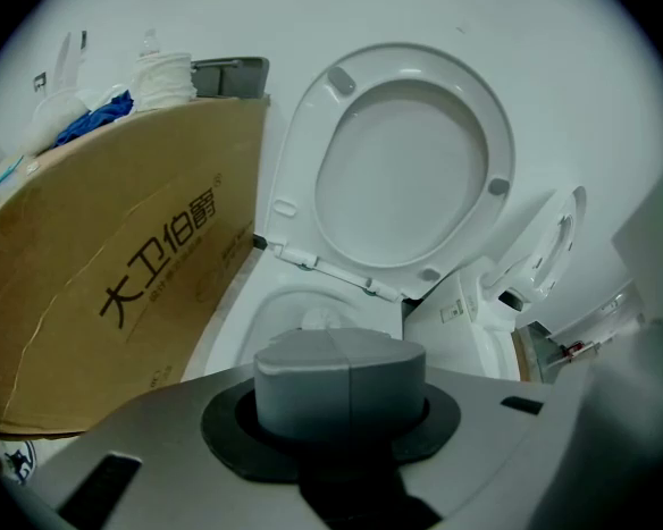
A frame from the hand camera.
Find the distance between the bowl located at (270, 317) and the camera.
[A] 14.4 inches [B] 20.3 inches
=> A
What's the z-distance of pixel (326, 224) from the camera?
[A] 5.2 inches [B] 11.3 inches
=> B
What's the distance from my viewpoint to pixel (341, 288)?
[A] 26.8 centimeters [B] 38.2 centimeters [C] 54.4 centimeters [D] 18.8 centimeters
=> B
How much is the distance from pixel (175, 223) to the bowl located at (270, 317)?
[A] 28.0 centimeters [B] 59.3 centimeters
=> A
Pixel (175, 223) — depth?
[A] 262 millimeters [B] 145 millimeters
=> A
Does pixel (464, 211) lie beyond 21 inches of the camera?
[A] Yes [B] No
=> B
